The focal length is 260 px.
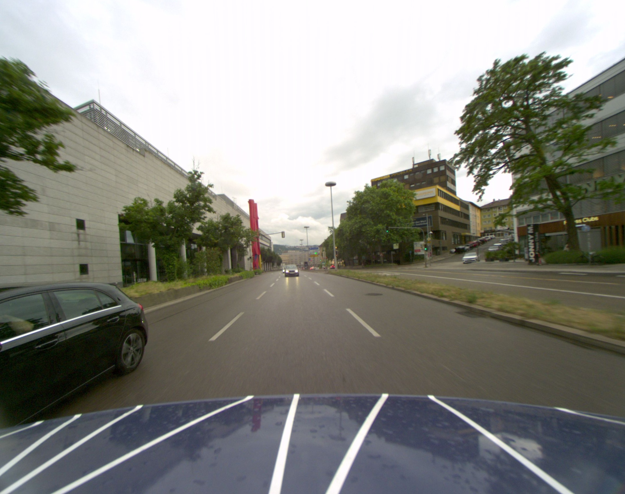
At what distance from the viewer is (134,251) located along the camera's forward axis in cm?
2451

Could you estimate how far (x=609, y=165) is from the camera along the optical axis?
1022 inches

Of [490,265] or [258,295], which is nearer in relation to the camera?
[258,295]

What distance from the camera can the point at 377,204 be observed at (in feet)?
182

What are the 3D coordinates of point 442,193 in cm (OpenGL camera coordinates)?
(3212, 1315, -6812)

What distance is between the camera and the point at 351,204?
5971 cm

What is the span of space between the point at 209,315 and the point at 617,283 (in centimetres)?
1739

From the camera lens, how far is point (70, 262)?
15786mm

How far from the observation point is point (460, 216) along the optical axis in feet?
268

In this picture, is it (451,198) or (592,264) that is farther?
(451,198)

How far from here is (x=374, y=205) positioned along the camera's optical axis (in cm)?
5561

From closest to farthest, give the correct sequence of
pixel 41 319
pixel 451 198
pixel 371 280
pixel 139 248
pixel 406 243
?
1. pixel 41 319
2. pixel 371 280
3. pixel 139 248
4. pixel 406 243
5. pixel 451 198

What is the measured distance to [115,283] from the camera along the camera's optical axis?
19.5 metres

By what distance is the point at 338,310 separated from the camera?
8571mm

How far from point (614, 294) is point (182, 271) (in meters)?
22.7

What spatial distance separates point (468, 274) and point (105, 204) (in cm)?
2855

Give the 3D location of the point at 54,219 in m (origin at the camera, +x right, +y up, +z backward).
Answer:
(-15.57, 1.68, -15.01)

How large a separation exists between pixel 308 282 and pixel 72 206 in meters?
16.7

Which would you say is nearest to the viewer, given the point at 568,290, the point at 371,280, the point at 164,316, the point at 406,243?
the point at 164,316

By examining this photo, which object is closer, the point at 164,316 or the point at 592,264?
the point at 164,316

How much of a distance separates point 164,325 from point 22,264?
12717mm

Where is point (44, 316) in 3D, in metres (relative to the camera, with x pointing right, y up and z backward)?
(-2.88, -0.75, -2.61)

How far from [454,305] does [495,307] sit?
110 centimetres
